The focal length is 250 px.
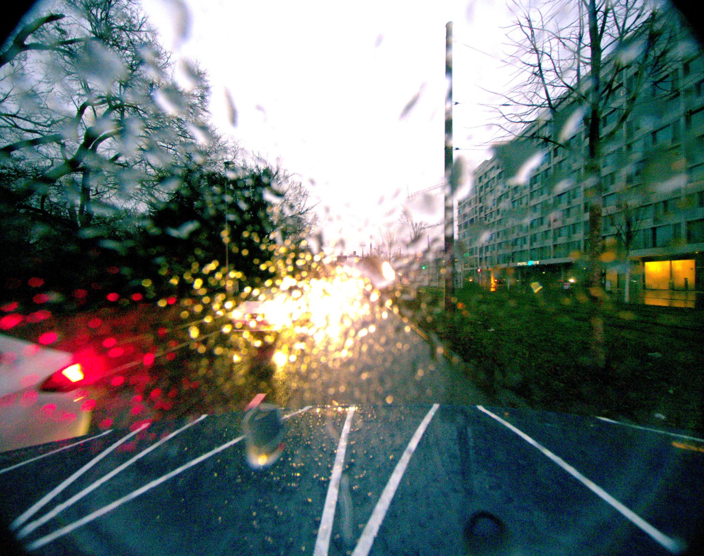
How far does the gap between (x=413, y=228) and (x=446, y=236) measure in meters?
5.29

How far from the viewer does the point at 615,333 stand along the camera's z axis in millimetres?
6659

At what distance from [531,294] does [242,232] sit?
24.5 m

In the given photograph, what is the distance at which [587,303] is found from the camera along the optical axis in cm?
1371

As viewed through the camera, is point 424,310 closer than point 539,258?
Yes

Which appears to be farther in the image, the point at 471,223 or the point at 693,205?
the point at 471,223

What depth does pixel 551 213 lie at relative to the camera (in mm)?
44204

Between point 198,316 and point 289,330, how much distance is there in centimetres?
671

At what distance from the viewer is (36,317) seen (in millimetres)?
6743

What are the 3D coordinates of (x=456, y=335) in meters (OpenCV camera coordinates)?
(2.72, 1.46, 6.54)

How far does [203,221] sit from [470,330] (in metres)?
14.0

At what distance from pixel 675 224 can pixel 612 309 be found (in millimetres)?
29382

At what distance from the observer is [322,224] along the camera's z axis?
3310 cm

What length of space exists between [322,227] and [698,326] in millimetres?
31050

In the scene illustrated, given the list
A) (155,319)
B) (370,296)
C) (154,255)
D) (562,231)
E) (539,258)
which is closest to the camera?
(155,319)

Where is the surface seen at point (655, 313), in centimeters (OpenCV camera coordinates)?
(1242, 134, 1017)

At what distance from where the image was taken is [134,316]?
814 centimetres

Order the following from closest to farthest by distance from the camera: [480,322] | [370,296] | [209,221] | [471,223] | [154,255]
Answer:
[480,322] → [154,255] → [209,221] → [370,296] → [471,223]

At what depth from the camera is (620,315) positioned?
371 inches

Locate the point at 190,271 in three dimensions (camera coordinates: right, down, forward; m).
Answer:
(-8.68, -0.47, 13.20)

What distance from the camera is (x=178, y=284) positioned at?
12541 millimetres

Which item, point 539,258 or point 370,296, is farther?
point 539,258

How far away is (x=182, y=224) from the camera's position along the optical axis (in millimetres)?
12781
